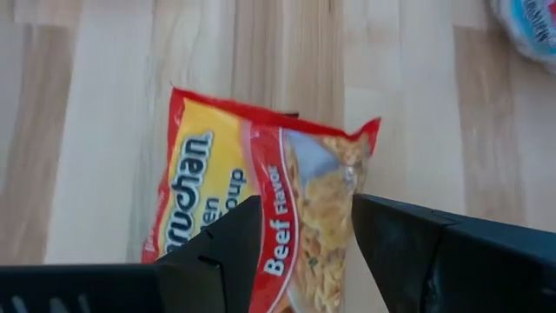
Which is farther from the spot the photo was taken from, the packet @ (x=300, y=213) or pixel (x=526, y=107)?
pixel (x=526, y=107)
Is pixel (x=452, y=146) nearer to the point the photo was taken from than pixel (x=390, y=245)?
no
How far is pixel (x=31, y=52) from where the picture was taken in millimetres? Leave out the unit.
174
